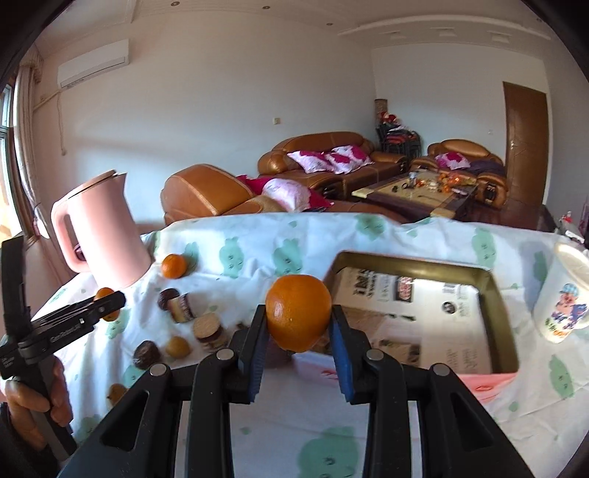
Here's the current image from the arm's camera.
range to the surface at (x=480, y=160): 7.7 ft
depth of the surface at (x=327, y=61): 8.6 ft
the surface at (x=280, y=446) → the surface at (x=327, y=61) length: 13.6 ft
